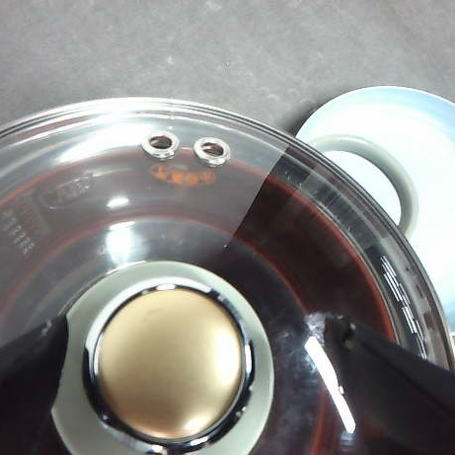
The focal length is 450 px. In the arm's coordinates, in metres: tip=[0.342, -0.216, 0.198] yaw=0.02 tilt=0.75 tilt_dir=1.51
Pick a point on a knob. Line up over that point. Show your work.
Knob: pixel (171, 364)
Going straight down, the gripper lands at: (197, 328)
Gap right in the image ≈ -0.007 m
Gap up in the image ≈ -0.012 m
Image right, in the arm's axes = (cos(yaw), sin(yaw)) = (cos(0.02), sin(0.02)) = (1.000, 0.020)
Image up, in the arm's axes = (-sin(yaw), cos(yaw)) = (-0.020, 1.000)
Move = gap right × image right + gap up × image up = -0.007 × (1.000, 0.020) + (-0.012) × (-0.020, 1.000) = (-0.007, -0.012) m
Goal = tip + move = (0.342, -0.216) + (-0.007, -0.012) = (0.335, -0.228) m
Distance to move = √((-0.007)² + (-0.012)²) = 0.014 m
Already lined up (within 0.02 m)? 0.014 < 0.02, so yes
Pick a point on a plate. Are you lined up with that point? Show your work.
Plate: pixel (426, 197)
Going straight down, the gripper lands at: (197, 328)
Gap right in the image ≈ 0.200 m
Gap up in the image ≈ 0.142 m
Image right, in the arm's axes = (cos(yaw), sin(yaw)) = (cos(0.02), sin(0.02)) = (1.000, 0.020)
Image up, in the arm's axes = (-sin(yaw), cos(yaw)) = (-0.020, 1.000)
Move = gap right × image right + gap up × image up = 0.200 × (1.000, 0.020) + 0.142 × (-0.020, 1.000) = (0.197, 0.146) m
Goal = tip + move = (0.342, -0.216) + (0.197, 0.146) = (0.539, -0.070) m
Distance to move = √(0.197² + 0.146²) = 0.245 m
Lined up (within 0.02 m)? 0.245 ≥ 0.02, so no
